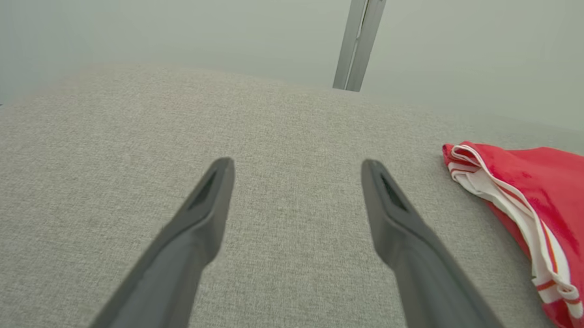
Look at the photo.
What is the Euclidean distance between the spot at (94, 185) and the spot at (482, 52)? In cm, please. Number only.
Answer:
86.6
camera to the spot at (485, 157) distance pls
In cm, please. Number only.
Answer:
28.4
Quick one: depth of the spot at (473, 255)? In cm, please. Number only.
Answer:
24.4
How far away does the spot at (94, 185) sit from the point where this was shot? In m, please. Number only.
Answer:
0.250
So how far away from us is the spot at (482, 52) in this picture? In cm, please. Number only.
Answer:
76.7
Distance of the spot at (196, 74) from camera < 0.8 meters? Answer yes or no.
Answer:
Yes
